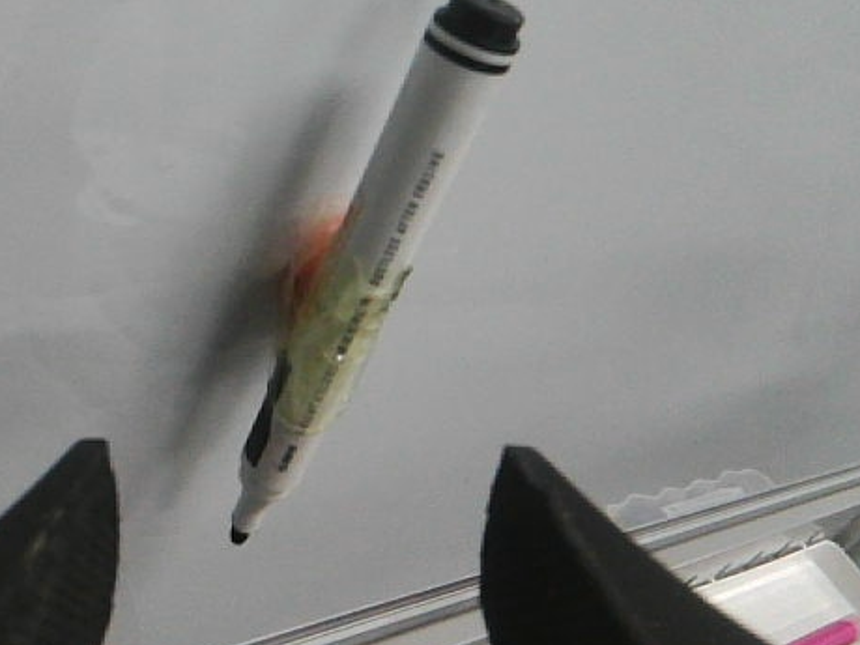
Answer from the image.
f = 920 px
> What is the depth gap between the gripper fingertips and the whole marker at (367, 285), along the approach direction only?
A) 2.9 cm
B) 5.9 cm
B
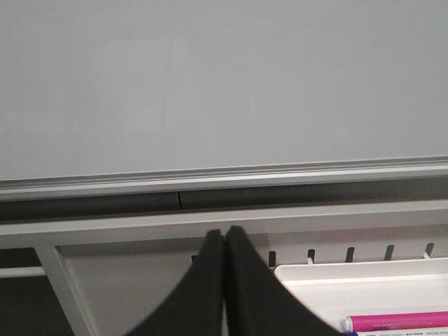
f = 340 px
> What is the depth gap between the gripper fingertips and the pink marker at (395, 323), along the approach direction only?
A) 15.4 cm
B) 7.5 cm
A
